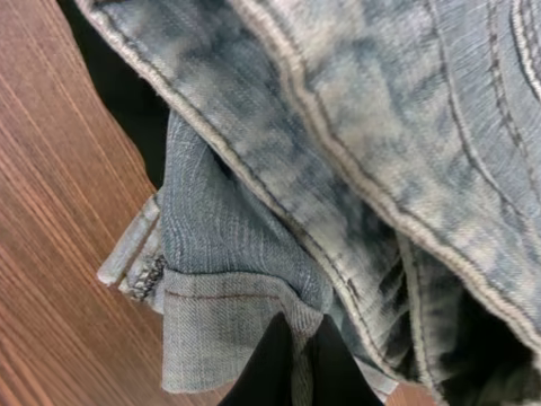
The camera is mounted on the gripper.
What distance separates the point at <125, 317> from the camera?
A: 313 mm
B: 181 mm
=> B
depth of the point at <289, 142>
A: 128 mm
B: 216 mm
=> A
what is distance of the point at <132, 176> to the camera
A: 299 mm
B: 169 mm
=> B
Give the depth of the point at <156, 123> relative to the camera.
A: 154 mm
B: 93 mm
=> A
What's the depth to the point at <200, 155>?
A: 27 mm
B: 59 mm
C: 283 mm
D: 129 mm
=> D
Give me the range from the camera to the point at <287, 257>.
A: 241 mm
B: 73 mm
C: 133 mm
D: 40 mm
=> C
